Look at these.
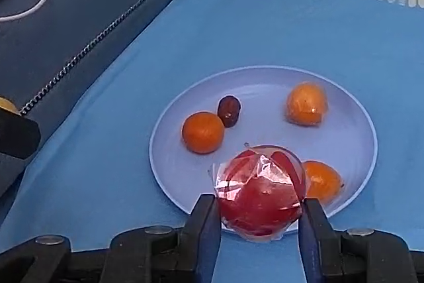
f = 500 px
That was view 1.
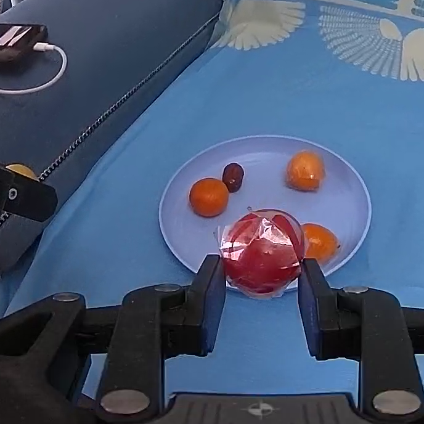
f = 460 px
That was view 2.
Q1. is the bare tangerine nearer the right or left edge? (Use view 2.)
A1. right

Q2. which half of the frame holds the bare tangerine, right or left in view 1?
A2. right

